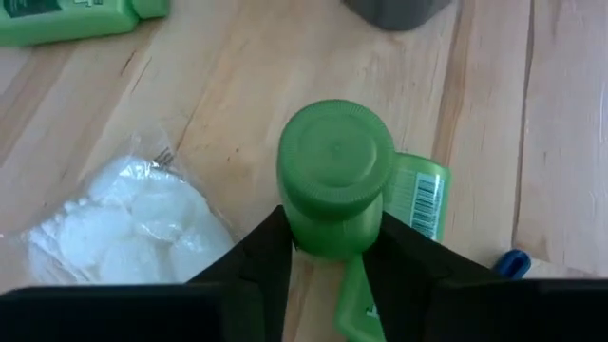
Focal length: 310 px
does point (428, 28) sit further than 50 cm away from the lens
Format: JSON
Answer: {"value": false}
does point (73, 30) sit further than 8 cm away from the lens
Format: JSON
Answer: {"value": true}
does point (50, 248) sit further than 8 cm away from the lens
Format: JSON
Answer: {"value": true}
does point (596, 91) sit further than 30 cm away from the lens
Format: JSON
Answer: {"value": false}
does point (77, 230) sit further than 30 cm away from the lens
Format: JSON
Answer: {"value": false}
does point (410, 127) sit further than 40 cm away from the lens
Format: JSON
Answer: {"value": false}
